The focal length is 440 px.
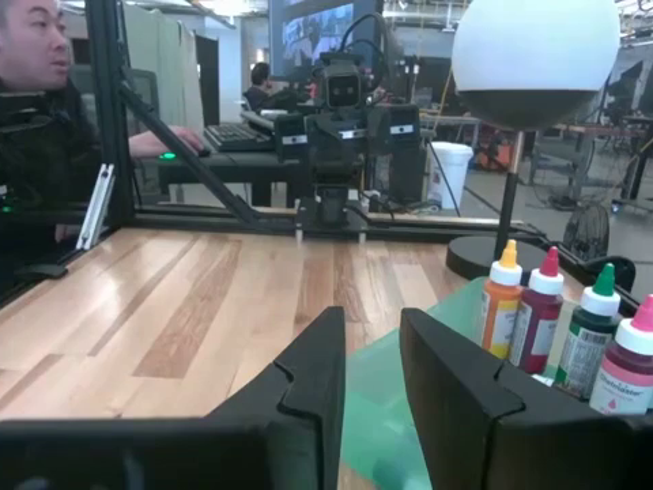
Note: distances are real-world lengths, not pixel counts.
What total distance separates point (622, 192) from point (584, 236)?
2.698 m

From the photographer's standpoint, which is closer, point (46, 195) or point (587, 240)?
point (46, 195)

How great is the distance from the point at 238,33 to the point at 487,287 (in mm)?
4517

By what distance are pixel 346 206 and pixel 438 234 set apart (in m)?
0.169

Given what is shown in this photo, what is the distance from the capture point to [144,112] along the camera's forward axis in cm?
71.5

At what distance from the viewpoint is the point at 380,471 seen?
0.281 m

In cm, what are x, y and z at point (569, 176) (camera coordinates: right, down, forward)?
(261.9, -74.1, 472.1)

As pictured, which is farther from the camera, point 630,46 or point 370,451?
point 630,46

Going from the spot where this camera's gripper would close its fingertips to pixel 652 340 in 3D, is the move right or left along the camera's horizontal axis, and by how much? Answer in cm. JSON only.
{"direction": "right", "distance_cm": 21.1}

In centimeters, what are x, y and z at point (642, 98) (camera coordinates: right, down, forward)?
(303.4, -140.3, 417.8)

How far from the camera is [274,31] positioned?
1.340 meters

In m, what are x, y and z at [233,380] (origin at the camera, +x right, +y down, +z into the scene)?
(-0.081, 0.118, 0.386)

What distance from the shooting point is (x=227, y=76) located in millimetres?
4388

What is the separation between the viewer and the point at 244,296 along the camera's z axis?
539 millimetres

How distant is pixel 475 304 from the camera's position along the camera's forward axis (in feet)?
1.455

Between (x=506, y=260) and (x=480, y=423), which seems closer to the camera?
(x=480, y=423)

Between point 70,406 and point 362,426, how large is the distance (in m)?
0.233

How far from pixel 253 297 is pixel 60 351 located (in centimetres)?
20.7

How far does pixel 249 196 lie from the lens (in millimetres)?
1129

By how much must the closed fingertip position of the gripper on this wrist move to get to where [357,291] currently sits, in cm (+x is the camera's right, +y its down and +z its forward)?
(2.8, 4.1, 45.8)

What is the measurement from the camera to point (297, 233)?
752 mm

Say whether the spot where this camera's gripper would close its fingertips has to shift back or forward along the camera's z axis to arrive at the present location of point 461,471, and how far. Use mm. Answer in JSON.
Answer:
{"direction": "back", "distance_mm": 40}

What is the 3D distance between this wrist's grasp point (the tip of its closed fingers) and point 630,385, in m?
0.293

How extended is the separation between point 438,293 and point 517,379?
1.714 ft

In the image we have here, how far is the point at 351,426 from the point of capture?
286 mm

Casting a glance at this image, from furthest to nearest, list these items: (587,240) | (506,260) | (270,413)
(587,240), (506,260), (270,413)

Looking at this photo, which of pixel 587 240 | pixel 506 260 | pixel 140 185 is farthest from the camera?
pixel 587 240
